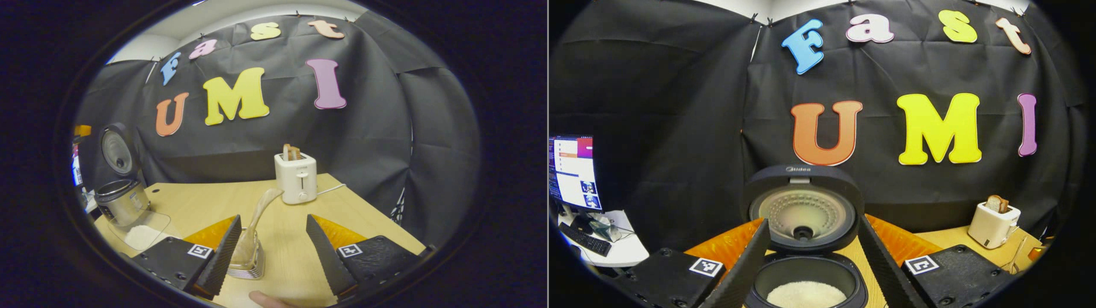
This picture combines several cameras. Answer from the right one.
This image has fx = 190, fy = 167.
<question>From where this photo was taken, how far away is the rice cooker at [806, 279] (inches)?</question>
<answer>roughly 13.0 in</answer>
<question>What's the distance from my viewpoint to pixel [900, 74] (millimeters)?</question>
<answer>roughly 601 mm</answer>
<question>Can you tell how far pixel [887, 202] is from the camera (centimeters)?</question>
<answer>roughly 63.8 cm</answer>
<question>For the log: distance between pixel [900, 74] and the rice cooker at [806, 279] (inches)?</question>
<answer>roughly 31.1 in</answer>
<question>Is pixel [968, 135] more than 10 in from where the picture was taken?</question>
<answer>yes</answer>
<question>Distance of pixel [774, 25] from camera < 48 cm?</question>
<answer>no</answer>
